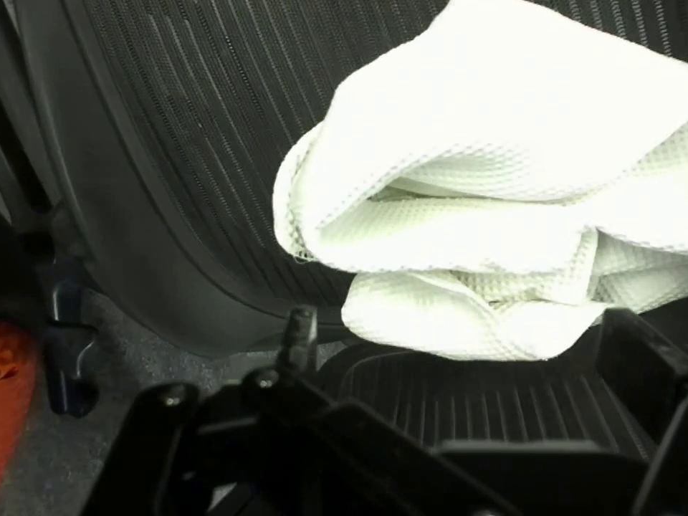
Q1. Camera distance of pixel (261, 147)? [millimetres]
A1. 350 millimetres

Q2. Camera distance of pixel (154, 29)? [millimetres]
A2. 338 millimetres

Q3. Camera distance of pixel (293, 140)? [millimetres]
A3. 345 millimetres

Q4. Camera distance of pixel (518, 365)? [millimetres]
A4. 341 millimetres

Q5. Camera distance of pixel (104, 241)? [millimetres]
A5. 339 millimetres

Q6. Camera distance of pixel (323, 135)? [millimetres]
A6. 274 millimetres

